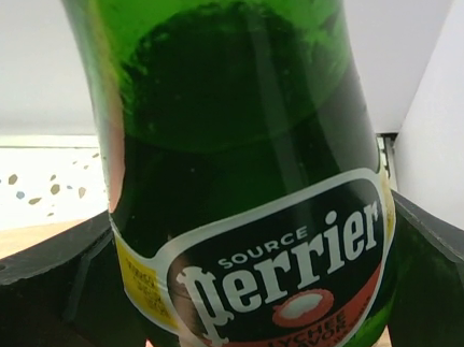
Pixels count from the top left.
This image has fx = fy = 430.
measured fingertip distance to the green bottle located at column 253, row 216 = 2.9 inches
